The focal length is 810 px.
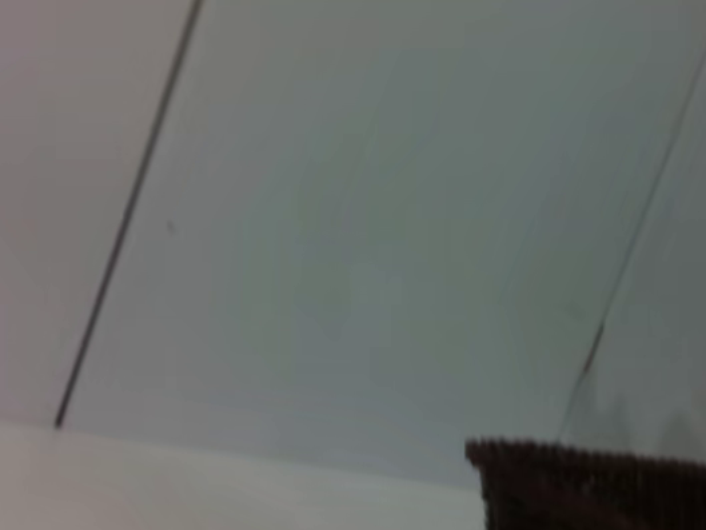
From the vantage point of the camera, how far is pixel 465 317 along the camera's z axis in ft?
2.510

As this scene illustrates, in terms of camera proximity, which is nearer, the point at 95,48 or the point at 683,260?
the point at 95,48

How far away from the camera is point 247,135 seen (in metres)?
0.643

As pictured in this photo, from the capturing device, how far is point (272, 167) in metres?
0.656

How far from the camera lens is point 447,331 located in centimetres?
76.3

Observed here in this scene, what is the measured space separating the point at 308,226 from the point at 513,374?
274 mm

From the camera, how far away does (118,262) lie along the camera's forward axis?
634 millimetres

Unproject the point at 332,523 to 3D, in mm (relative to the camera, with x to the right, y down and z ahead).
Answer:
(-16, 212, 662)

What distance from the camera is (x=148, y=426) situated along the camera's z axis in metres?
0.683

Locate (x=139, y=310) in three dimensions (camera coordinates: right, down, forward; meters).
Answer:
(-0.169, 0.036, 0.651)

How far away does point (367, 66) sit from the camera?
663mm

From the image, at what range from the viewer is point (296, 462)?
0.749 meters

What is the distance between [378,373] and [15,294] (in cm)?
31.5

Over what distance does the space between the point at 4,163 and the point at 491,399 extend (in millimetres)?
488

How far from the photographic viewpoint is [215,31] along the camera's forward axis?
615 millimetres

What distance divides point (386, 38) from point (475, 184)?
0.505ft

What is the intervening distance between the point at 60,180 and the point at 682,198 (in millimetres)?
584

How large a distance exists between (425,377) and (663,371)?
0.881 feet

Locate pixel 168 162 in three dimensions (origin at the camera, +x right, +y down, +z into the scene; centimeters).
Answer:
(-14.0, -7.8, 62.8)
